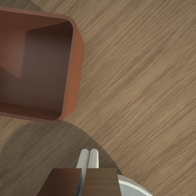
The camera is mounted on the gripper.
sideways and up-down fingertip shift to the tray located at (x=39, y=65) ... 0.069 m left / 0.093 m up
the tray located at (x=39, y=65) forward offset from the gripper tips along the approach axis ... 0.057 m
